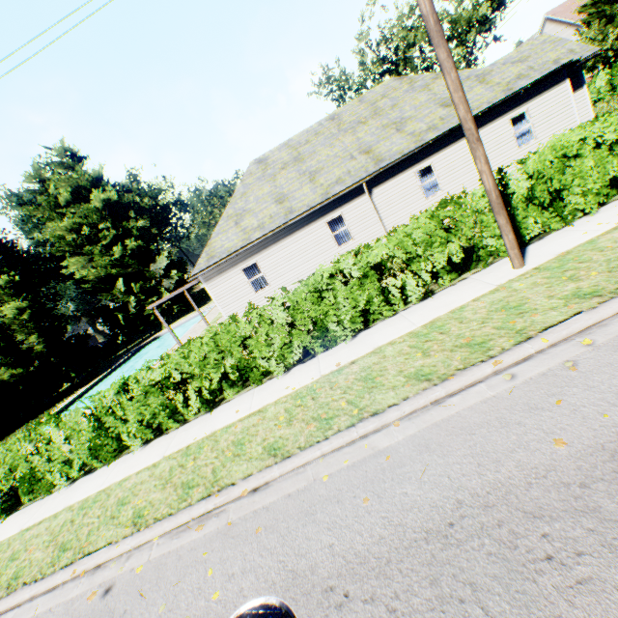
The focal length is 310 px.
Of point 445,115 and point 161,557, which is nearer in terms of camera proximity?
point 161,557

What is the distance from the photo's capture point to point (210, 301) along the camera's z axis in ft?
137

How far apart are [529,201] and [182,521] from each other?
9.96 meters

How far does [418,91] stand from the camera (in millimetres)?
17062

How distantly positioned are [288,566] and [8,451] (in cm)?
939

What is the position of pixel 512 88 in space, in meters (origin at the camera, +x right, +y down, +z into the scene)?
(9.56, -10.38, 14.54)

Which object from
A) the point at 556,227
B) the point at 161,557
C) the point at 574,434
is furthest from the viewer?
the point at 556,227

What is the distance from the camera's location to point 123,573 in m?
4.46

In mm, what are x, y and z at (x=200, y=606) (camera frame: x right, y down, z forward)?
(-1193, 3273, 3395)

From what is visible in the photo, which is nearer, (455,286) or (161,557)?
(161,557)

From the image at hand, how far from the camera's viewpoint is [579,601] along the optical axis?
206 centimetres

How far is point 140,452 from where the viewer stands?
7.78 m

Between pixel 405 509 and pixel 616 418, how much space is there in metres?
2.22

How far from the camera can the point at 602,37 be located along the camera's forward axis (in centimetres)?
3303

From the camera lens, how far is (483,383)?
422 cm

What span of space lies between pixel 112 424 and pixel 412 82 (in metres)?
21.6

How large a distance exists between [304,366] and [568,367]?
4935 millimetres

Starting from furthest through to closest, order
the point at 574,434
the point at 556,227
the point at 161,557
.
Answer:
the point at 556,227 → the point at 161,557 → the point at 574,434

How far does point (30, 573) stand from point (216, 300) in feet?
40.2

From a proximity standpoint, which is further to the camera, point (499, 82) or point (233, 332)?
point (499, 82)

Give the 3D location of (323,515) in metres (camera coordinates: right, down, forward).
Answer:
(0.18, 2.43, 3.64)

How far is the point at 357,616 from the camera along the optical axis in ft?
8.53

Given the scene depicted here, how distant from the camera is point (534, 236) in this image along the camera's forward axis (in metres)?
7.67
